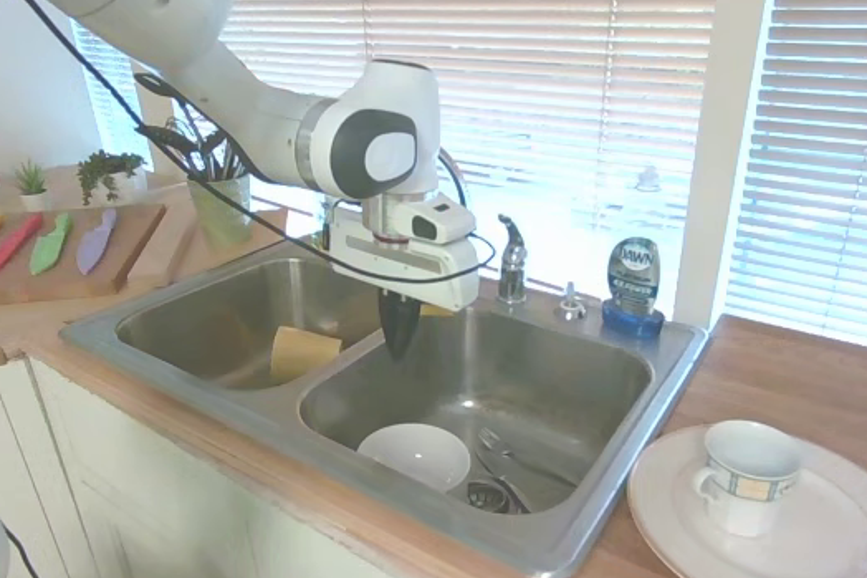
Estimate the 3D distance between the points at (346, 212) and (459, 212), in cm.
15.4
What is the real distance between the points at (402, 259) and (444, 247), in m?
0.071
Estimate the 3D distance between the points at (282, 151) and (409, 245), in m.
0.168
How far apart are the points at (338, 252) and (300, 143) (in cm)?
21.0
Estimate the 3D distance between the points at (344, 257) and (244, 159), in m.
0.178
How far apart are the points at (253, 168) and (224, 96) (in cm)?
8.7
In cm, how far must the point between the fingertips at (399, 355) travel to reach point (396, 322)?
5.2
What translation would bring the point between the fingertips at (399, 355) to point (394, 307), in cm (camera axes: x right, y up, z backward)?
-0.4, 6.1, 3.3
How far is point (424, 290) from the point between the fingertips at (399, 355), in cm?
12.1
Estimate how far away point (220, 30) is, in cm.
46.4
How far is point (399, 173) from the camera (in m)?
0.632
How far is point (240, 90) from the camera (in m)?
0.612
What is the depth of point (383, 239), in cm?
72.5
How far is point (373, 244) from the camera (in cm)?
75.9
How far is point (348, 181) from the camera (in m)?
0.600
